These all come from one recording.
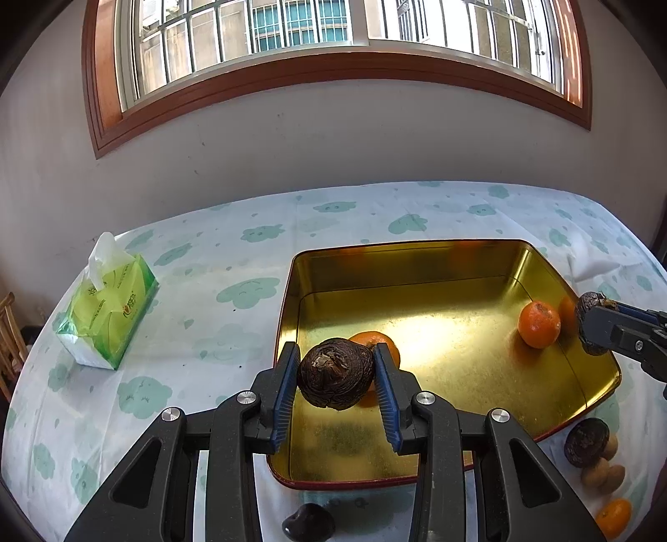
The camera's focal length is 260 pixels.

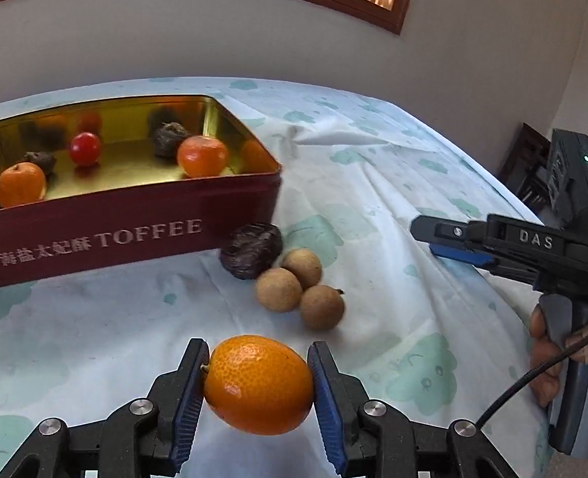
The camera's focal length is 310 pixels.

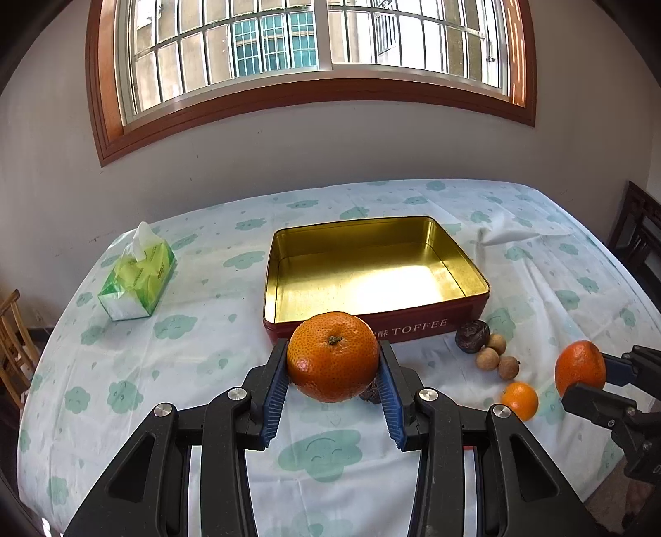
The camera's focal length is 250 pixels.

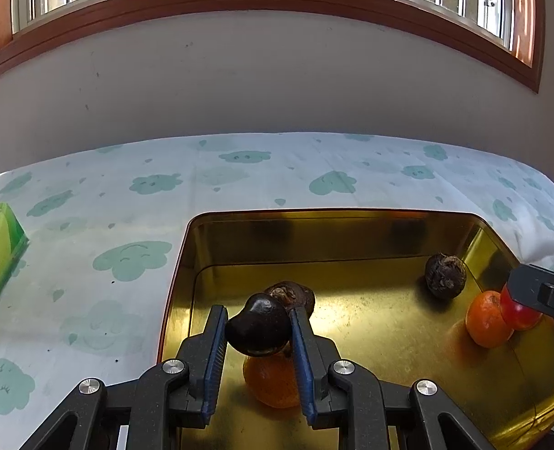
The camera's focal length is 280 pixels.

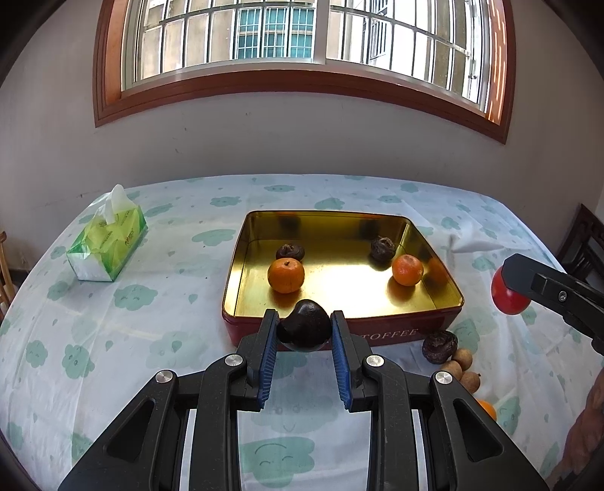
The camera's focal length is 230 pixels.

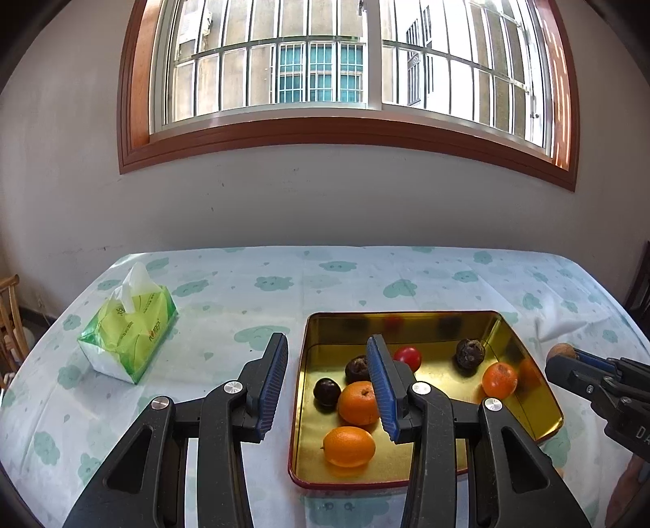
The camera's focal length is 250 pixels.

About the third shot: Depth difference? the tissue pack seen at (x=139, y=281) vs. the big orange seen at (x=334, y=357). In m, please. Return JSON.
{"estimate_m": 0.190}

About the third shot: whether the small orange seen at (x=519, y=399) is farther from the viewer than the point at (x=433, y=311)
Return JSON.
{"estimate": false}

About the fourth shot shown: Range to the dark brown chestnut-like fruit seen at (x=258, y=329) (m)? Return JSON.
{"estimate_m": 0.103}

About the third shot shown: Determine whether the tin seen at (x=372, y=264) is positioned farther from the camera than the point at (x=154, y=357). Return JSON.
{"estimate": true}

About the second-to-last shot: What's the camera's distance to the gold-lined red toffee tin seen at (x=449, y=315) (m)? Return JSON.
{"estimate_m": 0.191}

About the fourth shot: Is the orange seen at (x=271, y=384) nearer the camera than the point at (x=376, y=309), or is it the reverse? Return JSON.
{"estimate": "orange seen at (x=271, y=384)"}

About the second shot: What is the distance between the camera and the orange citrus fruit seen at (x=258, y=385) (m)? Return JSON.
{"estimate_m": 0.089}

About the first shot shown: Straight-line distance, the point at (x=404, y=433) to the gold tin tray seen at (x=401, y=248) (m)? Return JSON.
{"estimate_m": 0.171}

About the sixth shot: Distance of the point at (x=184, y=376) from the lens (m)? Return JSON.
{"estimate_m": 0.229}

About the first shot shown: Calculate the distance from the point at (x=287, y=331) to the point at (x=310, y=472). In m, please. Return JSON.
{"estimate_m": 0.097}

